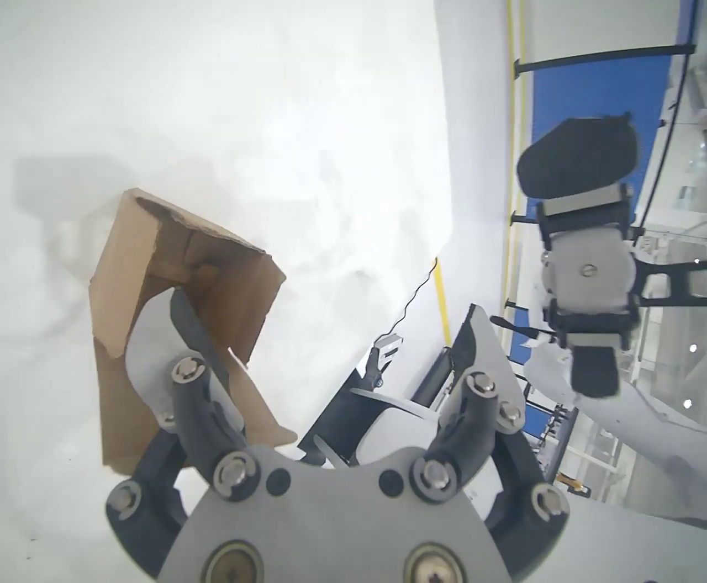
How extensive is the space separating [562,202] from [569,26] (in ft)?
9.558

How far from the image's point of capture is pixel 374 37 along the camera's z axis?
30.7 cm

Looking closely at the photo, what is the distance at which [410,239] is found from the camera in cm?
50.8

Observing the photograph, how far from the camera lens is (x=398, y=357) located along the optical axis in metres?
1.942

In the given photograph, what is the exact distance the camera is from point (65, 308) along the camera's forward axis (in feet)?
0.587

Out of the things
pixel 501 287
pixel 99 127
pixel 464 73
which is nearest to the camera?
pixel 99 127

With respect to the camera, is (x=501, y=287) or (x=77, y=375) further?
(x=501, y=287)

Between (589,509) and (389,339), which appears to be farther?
(389,339)

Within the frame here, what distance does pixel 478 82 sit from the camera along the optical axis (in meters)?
1.758

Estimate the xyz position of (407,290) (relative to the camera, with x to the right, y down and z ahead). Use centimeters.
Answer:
(14.8, -1.3, 56.0)

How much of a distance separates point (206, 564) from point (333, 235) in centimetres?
34.0

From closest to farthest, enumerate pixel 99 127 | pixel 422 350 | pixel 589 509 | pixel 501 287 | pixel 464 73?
pixel 99 127 → pixel 589 509 → pixel 464 73 → pixel 422 350 → pixel 501 287

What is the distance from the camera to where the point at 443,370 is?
245.9 centimetres

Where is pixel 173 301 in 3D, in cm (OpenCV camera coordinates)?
(-5.6, 0.2, 8.8)

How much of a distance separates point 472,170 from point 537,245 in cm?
174.1

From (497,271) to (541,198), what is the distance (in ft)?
11.468

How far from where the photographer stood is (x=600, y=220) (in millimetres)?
154

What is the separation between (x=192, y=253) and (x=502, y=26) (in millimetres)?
2898

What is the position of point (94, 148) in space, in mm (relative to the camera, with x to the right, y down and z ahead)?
(-166, -101, 167)

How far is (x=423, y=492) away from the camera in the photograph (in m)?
0.052

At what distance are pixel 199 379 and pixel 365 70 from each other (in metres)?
0.393

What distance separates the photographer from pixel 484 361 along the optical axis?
0.301 ft

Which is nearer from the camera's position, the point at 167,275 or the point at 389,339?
the point at 167,275
